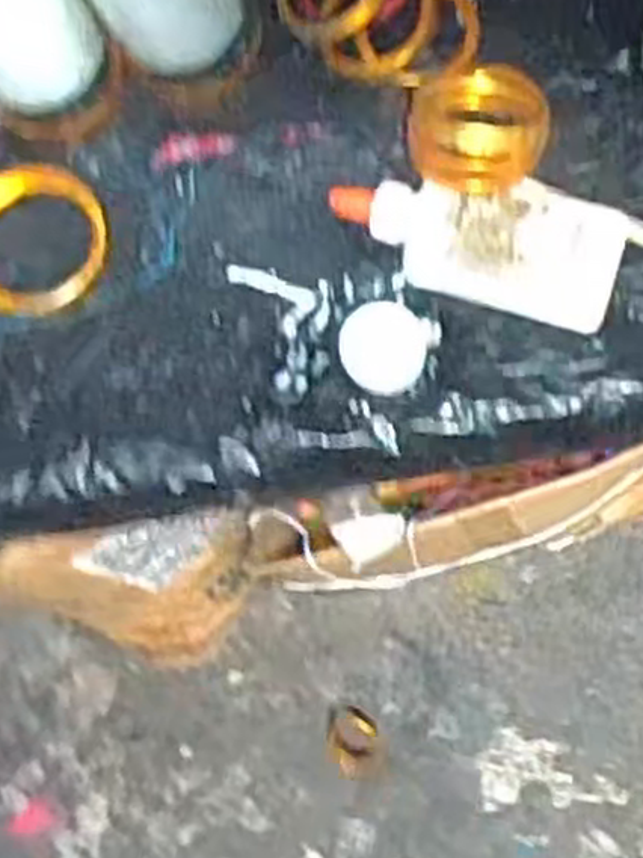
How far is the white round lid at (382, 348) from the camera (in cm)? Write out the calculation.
Endpoints: (337, 340), (438, 340)
Physical span ~ 4.9 cm
Span in the image = 438 - 337 = 101 px
Focal length ~ 1130 px
Depth = focal length * physical span / span in the image = 1130 * 4.9 / 101 = 54.8 cm
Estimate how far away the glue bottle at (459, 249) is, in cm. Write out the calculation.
Endpoints: (328, 194), (616, 274)
Physical span ~ 14.4 cm
Span in the image = sqrt((616 - 328)**2 + (274 - 194)**2) = 299 px
Depth = focal length * physical span / span in the image = 1130 * 14.4 / 299 = 54.4 cm
